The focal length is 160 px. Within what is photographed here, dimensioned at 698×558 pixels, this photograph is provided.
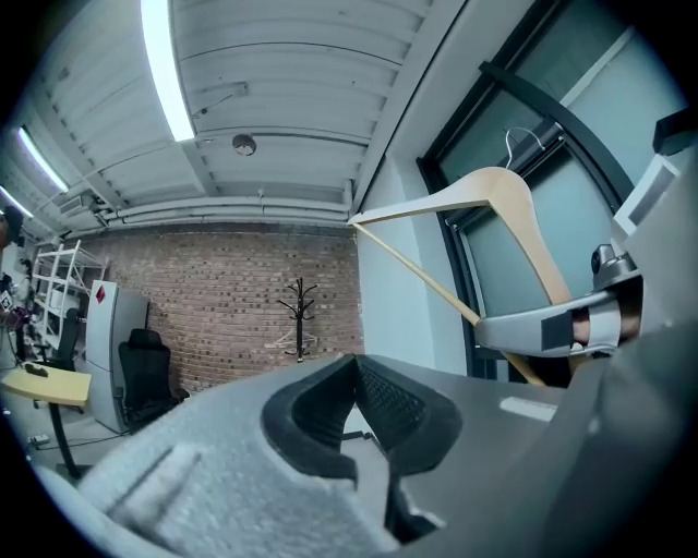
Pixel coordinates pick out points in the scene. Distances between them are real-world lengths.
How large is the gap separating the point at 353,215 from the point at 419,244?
1183mm

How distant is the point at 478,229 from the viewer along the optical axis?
845mm

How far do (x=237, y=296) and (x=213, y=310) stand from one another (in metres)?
0.30

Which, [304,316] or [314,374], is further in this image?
[304,316]

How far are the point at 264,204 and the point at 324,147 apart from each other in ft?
2.72

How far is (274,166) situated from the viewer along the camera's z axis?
1.47 m

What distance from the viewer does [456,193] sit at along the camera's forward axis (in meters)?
0.15

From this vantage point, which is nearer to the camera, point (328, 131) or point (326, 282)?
point (328, 131)

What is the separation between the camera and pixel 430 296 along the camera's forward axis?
813 mm

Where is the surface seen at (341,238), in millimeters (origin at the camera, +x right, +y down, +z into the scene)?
(-120, -494, 2067)

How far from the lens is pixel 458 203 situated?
144mm

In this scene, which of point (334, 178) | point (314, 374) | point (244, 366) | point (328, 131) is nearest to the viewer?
point (314, 374)

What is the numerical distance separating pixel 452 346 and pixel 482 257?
21.40 inches

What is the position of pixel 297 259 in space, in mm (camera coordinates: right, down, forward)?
(-619, -193, 1827)

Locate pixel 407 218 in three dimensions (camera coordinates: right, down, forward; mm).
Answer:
(360, -375, 996)

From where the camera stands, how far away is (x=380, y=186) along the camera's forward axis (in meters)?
1.44

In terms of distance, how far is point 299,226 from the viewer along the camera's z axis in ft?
6.45

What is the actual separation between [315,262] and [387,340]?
116.9cm

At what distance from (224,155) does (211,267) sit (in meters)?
1.22

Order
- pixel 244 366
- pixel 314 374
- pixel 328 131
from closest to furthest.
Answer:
1. pixel 314 374
2. pixel 328 131
3. pixel 244 366

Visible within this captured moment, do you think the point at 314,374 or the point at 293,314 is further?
the point at 293,314

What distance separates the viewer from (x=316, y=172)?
1637 mm

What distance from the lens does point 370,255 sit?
5.414ft
